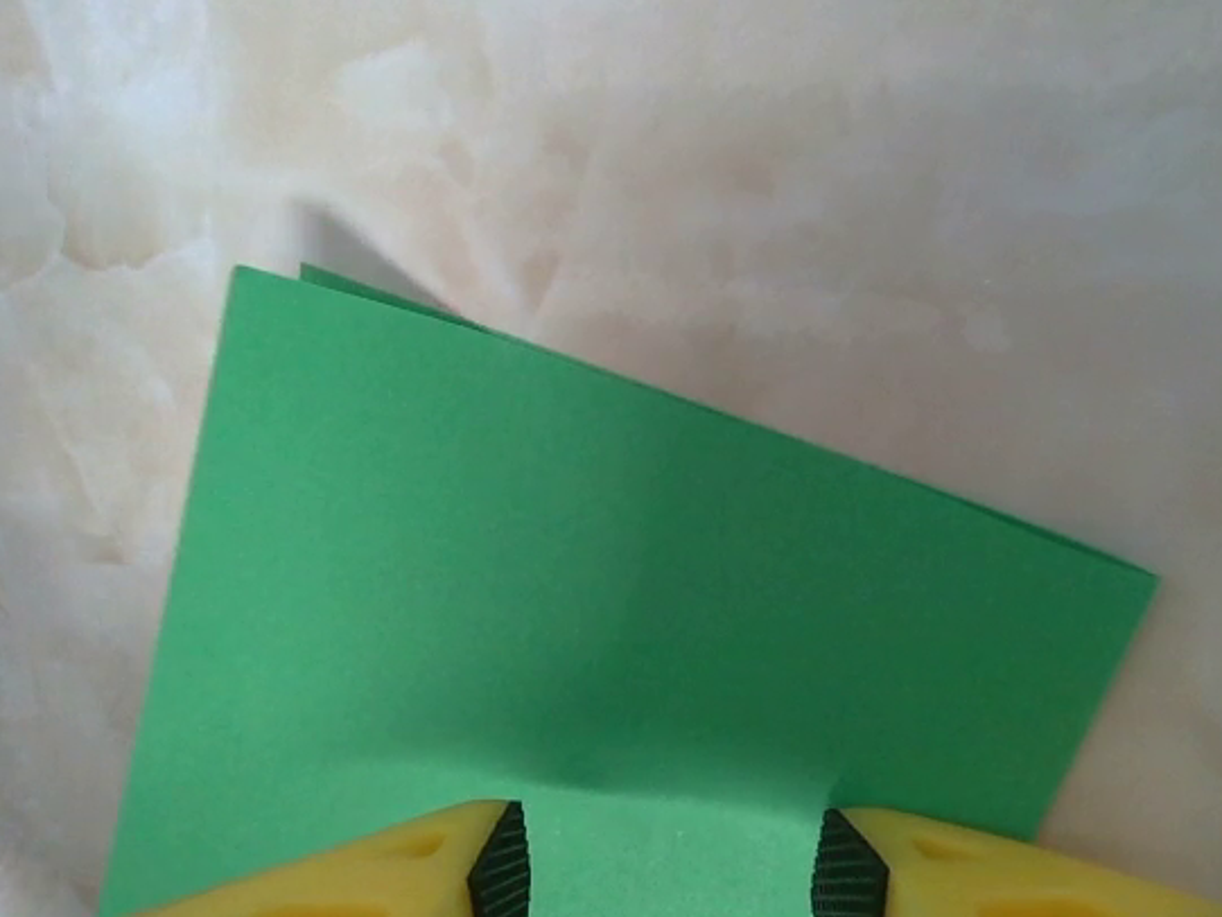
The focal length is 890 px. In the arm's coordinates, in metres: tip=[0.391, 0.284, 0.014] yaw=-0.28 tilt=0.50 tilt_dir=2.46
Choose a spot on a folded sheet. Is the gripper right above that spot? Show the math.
Folded sheet: pixel (633, 565)
Going straight down, the gripper lands at: (699, 822)
Gap right in the picture ≈ -0.008 m
Gap up in the picture ≈ 0.028 m
Picture right, in the arm's axes = (cos(yaw), sin(yaw)) = (cos(-0.28), sin(-0.28)) = (0.961, -0.276)
Picture up, in the arm's axes = (-sin(yaw), cos(yaw)) = (0.276, 0.961)
Move = gap right × picture right + gap up × picture up = -0.008 × (0.961, -0.276) + 0.028 × (0.276, 0.961) = (0.000, 0.029) m
New position = tip + move = (0.391, 0.284) + (0.000, 0.029) = (0.391, 0.313) m
Length of the move = √(0.000² + 0.029²) = 0.029 m
Lined up (within 0.02 m)? 0.029 ≥ 0.02, so no
